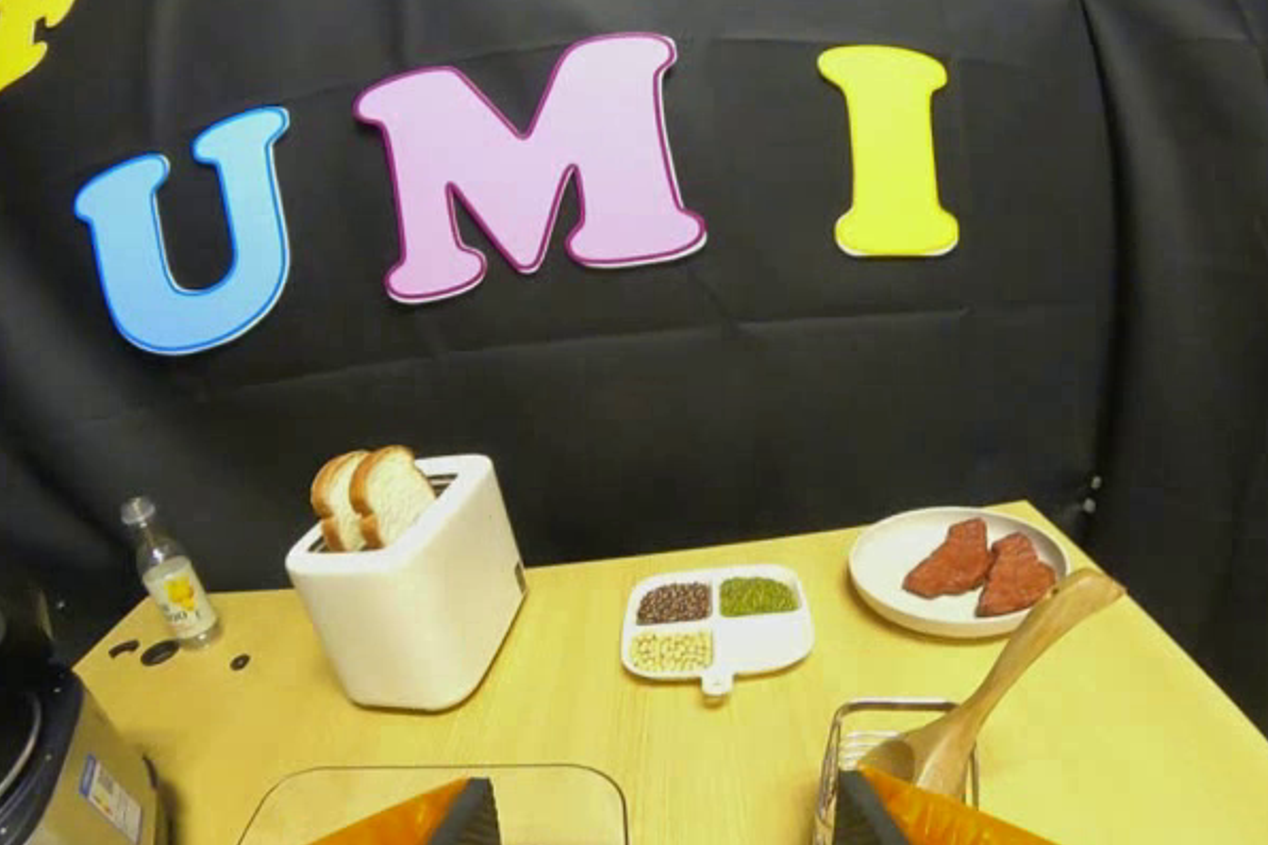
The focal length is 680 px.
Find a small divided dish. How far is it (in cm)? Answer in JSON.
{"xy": [686, 643], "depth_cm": 53.2}
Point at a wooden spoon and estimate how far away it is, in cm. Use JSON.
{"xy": [922, 754], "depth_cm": 27.6}
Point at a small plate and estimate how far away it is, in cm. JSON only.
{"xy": [903, 537], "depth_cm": 62.6}
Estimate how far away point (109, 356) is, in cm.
62.2
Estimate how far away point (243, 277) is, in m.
0.636
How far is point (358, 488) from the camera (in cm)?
46.4
